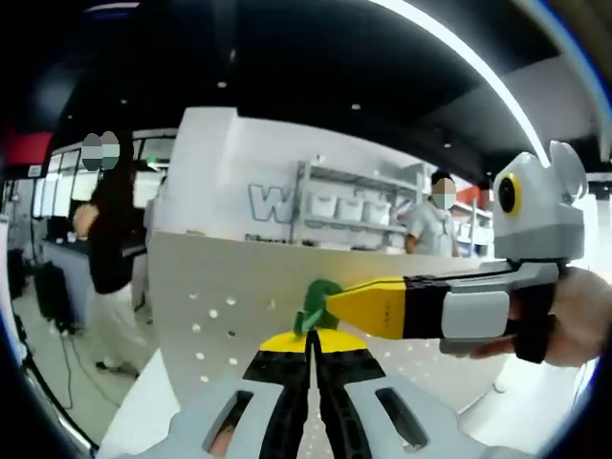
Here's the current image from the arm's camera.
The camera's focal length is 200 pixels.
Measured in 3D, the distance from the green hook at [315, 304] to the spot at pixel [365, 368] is 2.5in.
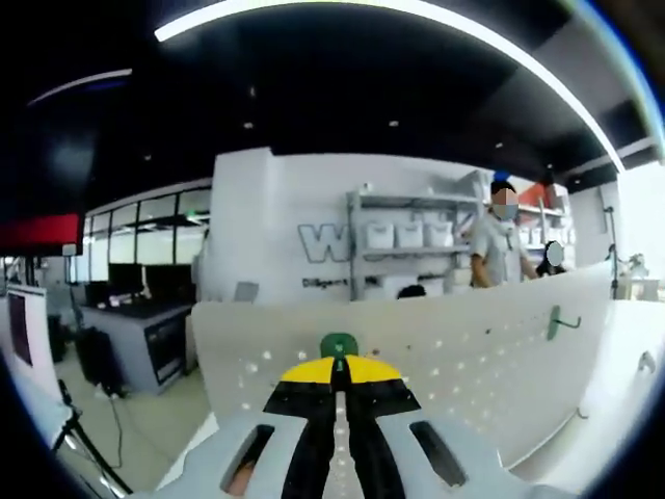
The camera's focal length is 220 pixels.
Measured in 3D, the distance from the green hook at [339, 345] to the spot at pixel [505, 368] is 7.1in.
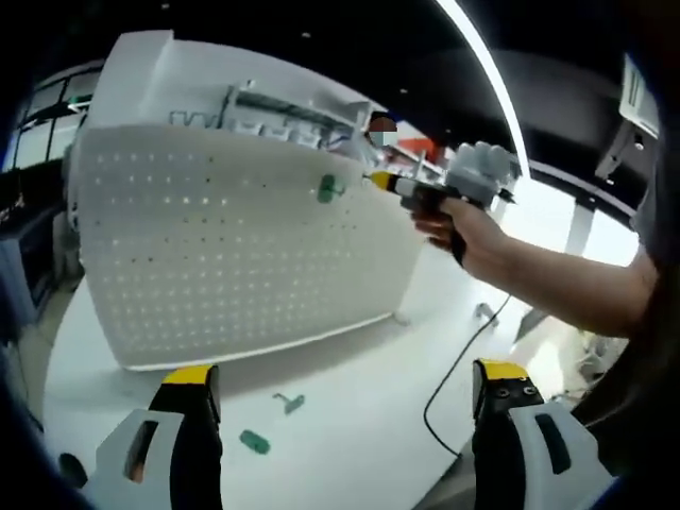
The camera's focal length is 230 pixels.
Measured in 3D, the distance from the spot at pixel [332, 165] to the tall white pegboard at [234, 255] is 7.8in.
